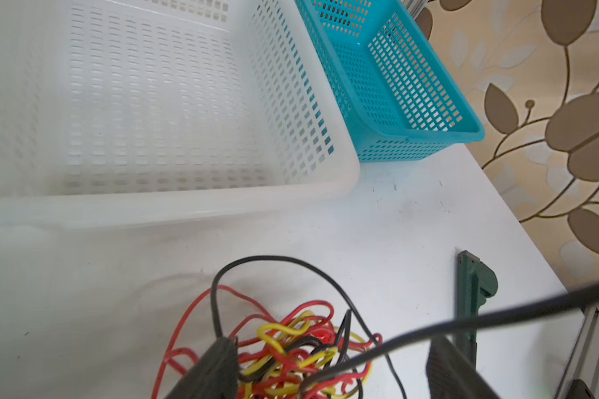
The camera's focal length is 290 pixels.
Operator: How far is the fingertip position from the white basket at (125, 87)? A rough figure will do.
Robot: 33 cm
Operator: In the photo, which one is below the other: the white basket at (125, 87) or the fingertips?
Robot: the fingertips
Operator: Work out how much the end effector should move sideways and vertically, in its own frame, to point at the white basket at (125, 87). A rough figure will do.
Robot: 21 cm left, then 4 cm up
